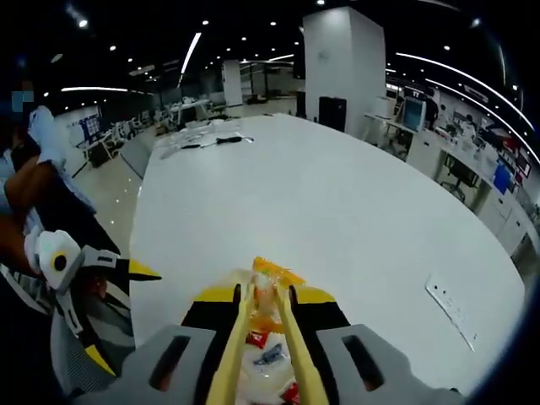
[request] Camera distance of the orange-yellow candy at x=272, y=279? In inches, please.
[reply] ~5 in
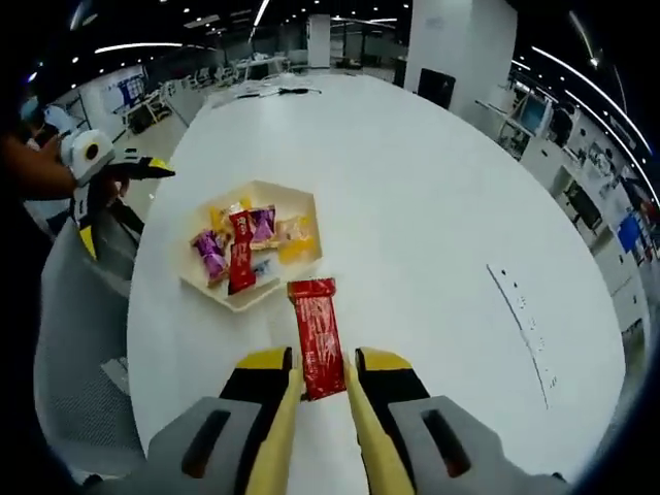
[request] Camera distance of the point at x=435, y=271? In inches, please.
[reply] ~11 in
